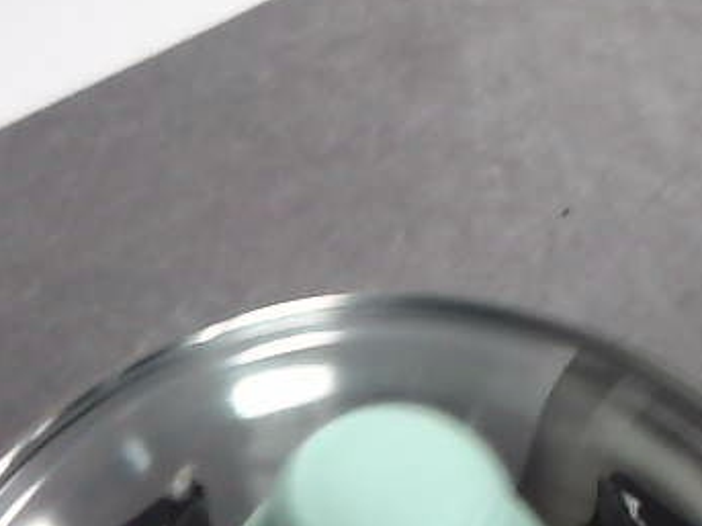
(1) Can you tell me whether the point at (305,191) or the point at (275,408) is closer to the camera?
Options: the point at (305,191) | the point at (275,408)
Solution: the point at (275,408)
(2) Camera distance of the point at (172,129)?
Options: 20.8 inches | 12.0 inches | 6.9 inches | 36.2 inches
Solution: 20.8 inches
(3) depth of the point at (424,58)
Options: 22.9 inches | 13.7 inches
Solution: 22.9 inches
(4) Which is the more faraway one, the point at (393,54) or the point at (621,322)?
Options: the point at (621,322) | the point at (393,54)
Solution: the point at (393,54)
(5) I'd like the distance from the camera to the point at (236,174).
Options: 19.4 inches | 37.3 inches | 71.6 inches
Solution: 19.4 inches
